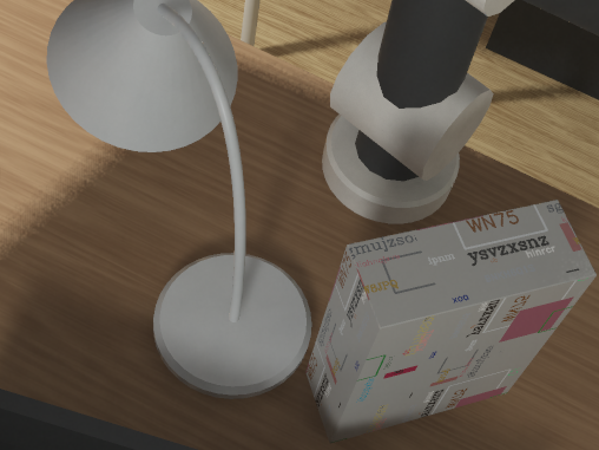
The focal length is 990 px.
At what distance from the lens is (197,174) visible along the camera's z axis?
91.0 cm

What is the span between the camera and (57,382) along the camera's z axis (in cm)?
78.9

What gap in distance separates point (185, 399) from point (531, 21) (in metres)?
1.430

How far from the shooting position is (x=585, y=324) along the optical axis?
0.877 meters

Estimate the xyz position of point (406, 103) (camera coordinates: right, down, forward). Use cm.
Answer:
(8.7, -9.9, 79.9)

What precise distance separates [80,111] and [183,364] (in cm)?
21.2

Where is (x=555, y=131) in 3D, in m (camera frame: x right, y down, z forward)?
(0.529, -0.192, 2.002)

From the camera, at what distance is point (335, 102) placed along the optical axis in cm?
84.7

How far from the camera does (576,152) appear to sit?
6.491ft

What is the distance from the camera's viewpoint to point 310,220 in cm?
89.9

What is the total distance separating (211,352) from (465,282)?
24.7cm

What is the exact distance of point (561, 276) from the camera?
65.2 centimetres

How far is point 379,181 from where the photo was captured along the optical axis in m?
0.888

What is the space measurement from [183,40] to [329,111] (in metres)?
0.302

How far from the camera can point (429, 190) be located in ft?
2.919

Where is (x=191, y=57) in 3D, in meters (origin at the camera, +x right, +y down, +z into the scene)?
(-0.076, -0.119, 0.703)
